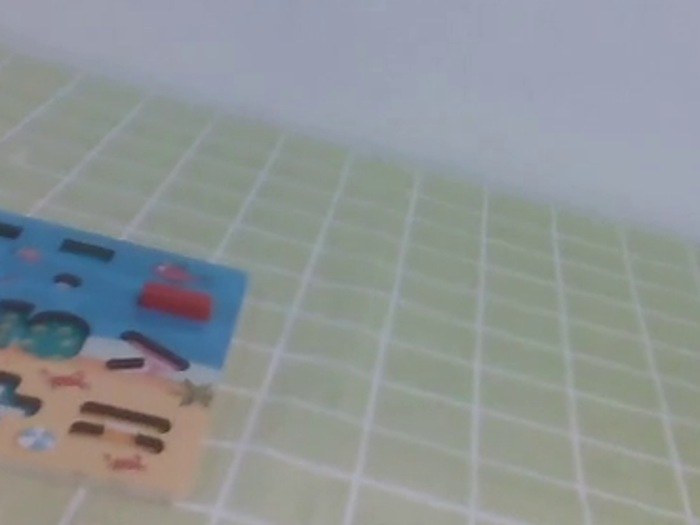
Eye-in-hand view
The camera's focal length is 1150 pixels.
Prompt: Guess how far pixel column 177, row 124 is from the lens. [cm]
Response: about 75.1 centimeters

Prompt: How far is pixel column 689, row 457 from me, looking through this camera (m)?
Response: about 0.536 meters

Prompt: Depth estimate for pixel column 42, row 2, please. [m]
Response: about 0.778 meters

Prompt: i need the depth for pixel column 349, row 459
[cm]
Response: about 47.3 centimeters

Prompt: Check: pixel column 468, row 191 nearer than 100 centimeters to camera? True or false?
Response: true

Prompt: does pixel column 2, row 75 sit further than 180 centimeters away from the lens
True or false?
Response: false

